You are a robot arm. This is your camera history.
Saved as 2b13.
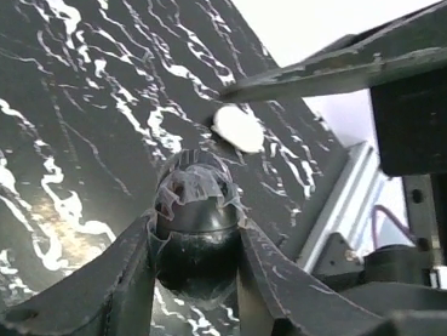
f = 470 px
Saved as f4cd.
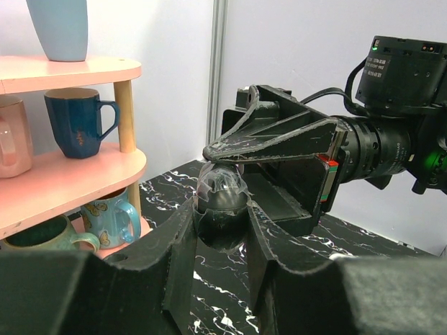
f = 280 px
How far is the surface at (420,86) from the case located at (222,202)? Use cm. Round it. 19
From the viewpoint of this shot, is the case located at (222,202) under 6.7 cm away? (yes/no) no
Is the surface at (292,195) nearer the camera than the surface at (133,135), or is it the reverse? surface at (292,195)
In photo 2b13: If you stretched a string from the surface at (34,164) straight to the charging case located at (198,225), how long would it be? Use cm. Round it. 31
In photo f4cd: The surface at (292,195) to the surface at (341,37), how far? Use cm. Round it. 62
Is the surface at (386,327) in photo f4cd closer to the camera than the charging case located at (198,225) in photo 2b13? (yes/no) yes
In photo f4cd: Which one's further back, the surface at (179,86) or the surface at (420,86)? surface at (179,86)
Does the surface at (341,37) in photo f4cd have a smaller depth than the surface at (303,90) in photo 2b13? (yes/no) no
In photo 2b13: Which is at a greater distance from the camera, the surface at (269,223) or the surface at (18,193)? surface at (269,223)
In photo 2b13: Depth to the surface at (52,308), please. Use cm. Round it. 7
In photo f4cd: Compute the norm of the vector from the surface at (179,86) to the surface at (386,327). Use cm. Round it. 84
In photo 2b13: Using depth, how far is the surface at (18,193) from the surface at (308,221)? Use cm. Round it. 37
